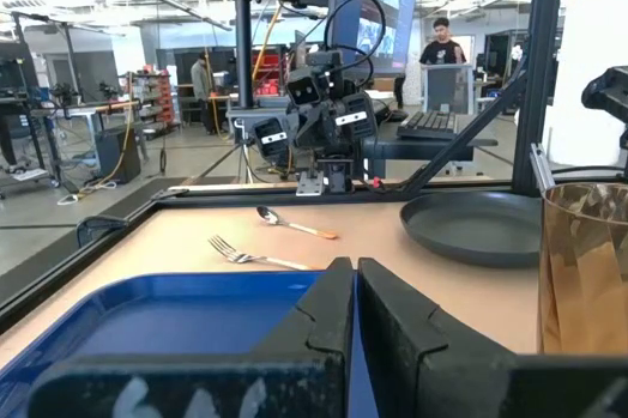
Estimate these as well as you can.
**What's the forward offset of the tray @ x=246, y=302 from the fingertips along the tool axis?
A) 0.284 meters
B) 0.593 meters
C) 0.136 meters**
A)

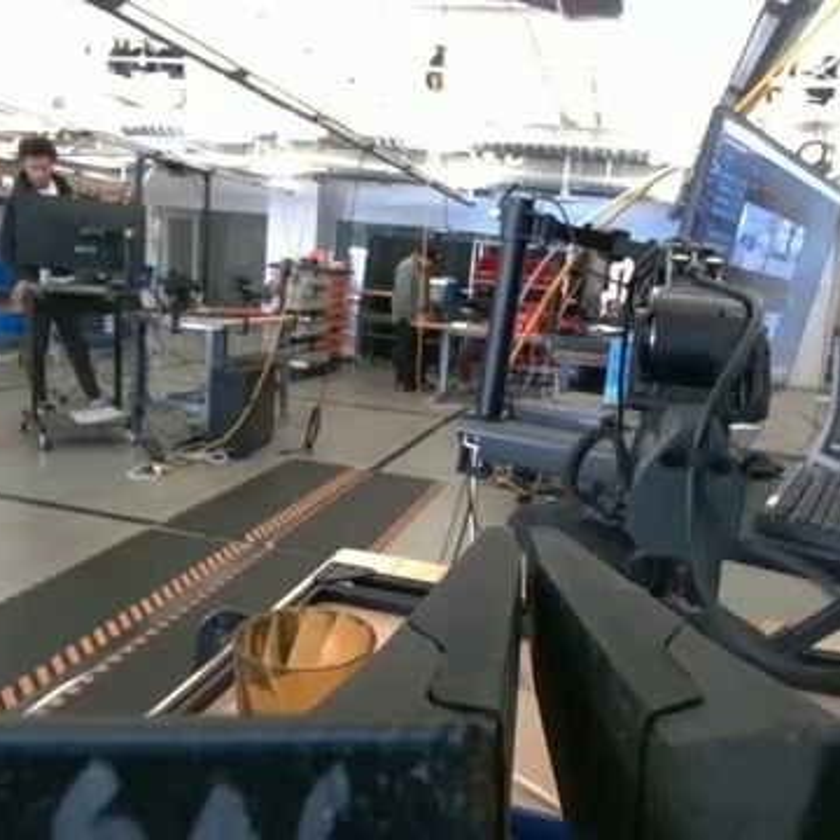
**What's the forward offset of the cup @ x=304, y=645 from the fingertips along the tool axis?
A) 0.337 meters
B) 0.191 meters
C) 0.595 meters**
A)

